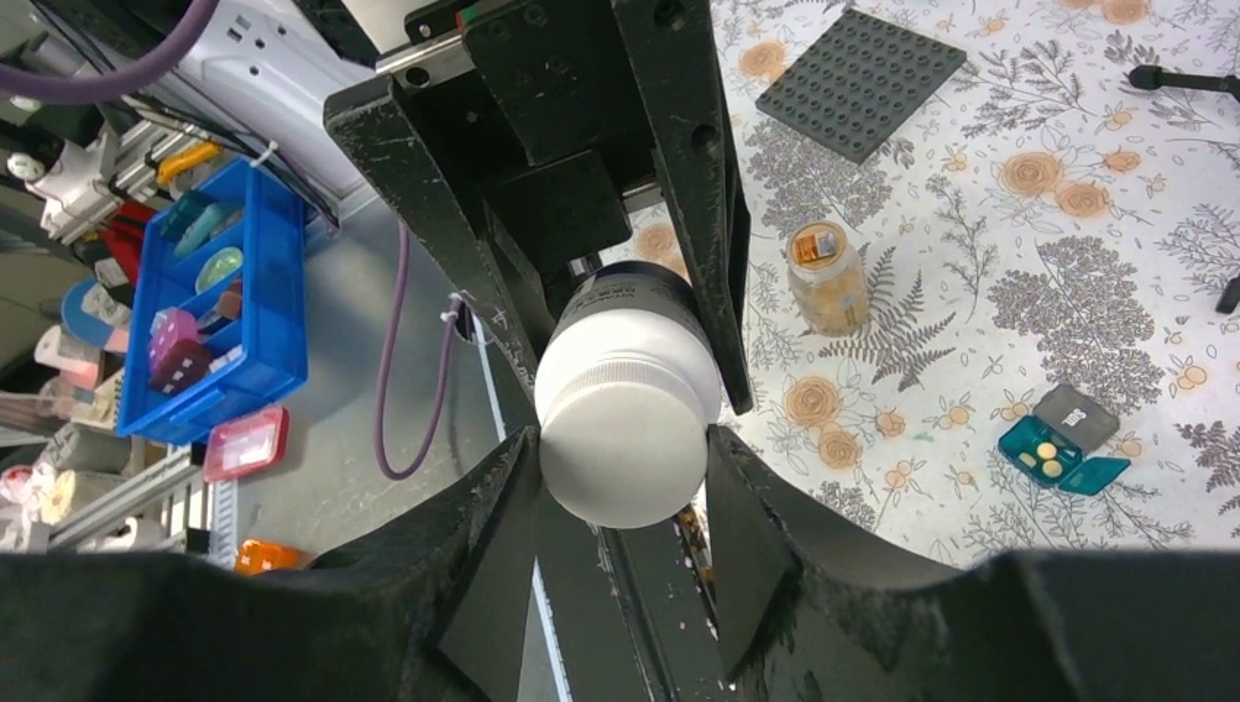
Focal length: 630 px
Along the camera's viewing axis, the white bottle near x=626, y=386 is 139 mm out.
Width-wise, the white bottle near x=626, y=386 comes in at 47 mm.
